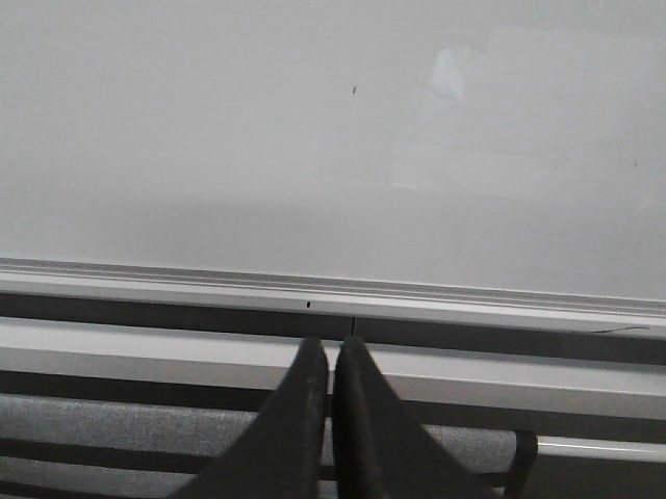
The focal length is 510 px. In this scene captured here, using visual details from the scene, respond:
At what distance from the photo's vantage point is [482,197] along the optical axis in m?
0.20

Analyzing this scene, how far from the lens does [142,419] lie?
0.938 ft

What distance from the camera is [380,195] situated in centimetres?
19.7

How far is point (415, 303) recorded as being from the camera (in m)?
0.23

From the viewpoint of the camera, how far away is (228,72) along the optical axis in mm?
173

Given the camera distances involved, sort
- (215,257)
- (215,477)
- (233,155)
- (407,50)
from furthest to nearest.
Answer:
1. (215,257)
2. (233,155)
3. (407,50)
4. (215,477)

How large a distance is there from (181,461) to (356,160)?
0.716ft

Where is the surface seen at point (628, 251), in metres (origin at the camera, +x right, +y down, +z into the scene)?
(0.116, 0.009, 0.204)

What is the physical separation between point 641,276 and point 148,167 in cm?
20.1

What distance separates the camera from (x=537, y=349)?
0.24 meters

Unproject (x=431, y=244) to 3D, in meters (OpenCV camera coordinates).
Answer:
(0.040, 0.007, 0.209)

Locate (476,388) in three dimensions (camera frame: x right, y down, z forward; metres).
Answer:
(0.071, 0.080, 0.257)

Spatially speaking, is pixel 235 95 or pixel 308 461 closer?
pixel 308 461

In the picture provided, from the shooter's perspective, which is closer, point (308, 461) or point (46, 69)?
point (308, 461)

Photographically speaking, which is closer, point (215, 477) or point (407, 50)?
point (215, 477)

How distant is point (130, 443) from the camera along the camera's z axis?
0.979ft

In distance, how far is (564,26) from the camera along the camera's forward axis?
15.8 cm

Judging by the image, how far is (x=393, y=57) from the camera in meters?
0.17

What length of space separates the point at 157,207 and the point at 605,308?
0.19 metres

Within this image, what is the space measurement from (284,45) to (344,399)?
0.12m

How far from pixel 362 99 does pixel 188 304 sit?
0.417 ft

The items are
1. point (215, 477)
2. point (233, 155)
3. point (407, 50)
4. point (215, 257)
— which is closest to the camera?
point (215, 477)

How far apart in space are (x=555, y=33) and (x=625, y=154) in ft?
0.17
